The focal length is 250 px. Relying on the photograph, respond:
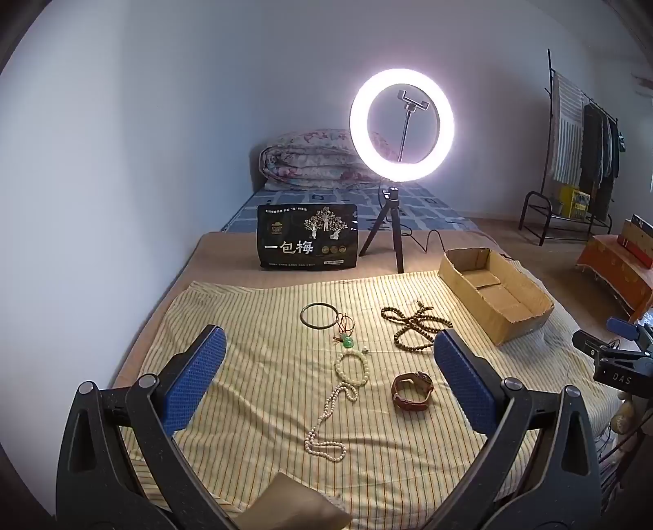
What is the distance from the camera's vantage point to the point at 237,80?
2.873 feet

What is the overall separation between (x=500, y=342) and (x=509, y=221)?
2.165 metres

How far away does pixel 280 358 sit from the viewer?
14.50 inches

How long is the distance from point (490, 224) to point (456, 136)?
804 mm

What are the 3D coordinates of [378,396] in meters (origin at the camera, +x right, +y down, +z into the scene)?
(0.073, 0.195, 0.309)

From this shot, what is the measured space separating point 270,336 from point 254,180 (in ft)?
3.588

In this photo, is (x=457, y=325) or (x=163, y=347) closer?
(x=163, y=347)

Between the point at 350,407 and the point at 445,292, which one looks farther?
the point at 445,292

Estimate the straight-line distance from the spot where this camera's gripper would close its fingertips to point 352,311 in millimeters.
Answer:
351

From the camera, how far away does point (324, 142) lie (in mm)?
1199

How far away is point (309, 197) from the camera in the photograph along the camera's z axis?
3.949 ft

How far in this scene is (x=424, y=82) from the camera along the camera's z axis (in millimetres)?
413

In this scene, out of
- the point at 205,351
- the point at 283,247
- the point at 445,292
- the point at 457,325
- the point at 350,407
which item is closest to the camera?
the point at 205,351

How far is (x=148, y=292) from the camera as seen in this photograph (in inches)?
17.49

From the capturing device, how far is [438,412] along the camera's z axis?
0.274 meters

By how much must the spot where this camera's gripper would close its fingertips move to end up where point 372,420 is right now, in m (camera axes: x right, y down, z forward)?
(0.061, 0.180, 0.146)

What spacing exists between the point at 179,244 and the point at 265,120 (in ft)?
4.085

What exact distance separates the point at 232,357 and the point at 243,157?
1001 mm

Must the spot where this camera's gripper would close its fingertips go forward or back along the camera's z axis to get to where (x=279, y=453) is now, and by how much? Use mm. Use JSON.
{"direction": "forward", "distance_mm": 103}

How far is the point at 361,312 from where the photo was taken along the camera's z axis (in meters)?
0.465

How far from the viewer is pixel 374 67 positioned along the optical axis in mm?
1378

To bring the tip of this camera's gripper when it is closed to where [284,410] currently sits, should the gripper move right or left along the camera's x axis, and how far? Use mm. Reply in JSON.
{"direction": "left", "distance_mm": 56}

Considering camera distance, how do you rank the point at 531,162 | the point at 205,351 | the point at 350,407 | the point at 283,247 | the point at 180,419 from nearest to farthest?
the point at 180,419, the point at 205,351, the point at 350,407, the point at 283,247, the point at 531,162

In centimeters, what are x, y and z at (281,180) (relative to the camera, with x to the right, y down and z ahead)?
(-23.9, -40.8, 128.1)

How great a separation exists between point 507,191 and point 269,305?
2.329 meters

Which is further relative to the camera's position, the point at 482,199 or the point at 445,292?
the point at 482,199

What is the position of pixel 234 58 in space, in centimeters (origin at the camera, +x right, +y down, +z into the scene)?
(-40.3, -87.2, 78.9)
